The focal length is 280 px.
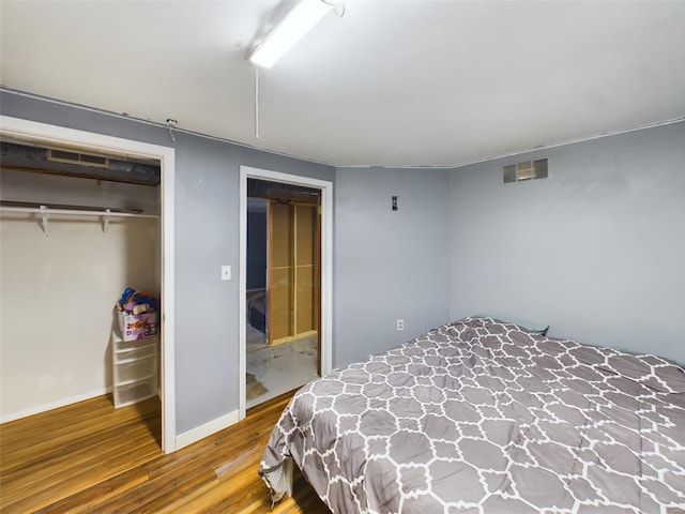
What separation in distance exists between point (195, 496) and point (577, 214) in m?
3.37

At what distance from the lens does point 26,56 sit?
1.24m

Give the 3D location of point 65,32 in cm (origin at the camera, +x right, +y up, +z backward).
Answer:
(-109, 88, -110)

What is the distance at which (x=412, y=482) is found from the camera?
1106mm

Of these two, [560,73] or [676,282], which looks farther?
[676,282]

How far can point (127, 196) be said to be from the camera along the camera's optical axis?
283cm

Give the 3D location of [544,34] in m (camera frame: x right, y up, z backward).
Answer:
(0.80, 0.88, -1.11)

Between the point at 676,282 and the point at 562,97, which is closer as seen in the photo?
the point at 562,97

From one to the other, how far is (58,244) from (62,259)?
0.14 meters

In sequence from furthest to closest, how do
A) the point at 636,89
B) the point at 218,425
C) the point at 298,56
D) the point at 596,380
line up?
the point at 218,425 → the point at 596,380 → the point at 636,89 → the point at 298,56

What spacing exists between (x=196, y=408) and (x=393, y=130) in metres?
2.59

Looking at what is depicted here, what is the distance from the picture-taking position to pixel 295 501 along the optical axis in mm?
1686

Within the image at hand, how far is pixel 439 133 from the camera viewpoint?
2150 mm

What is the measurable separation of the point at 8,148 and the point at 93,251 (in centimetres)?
98

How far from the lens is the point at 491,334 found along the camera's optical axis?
2.39m

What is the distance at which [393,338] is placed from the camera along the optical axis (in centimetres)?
312

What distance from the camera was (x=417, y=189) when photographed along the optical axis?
3.10m

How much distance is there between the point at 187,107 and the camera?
1722 mm

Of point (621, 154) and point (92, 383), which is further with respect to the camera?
point (92, 383)

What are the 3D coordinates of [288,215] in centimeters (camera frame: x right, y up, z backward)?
(-72, 55, -373)

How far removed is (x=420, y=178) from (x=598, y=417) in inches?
94.7

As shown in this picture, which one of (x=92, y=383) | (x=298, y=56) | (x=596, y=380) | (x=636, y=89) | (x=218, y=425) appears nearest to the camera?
(x=298, y=56)

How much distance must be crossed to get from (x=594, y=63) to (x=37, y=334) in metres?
4.28
